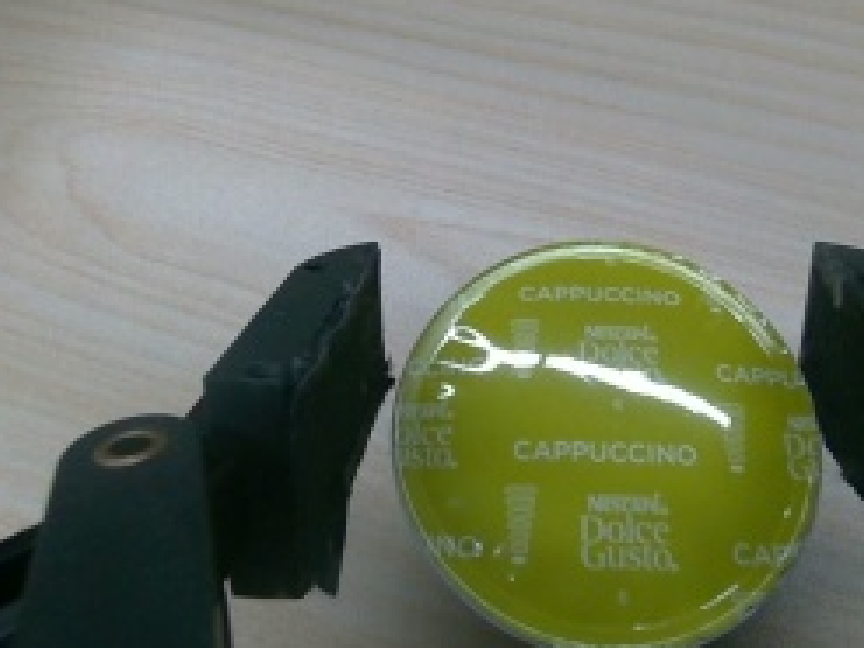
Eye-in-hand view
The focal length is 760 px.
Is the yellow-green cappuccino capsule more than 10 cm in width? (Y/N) N
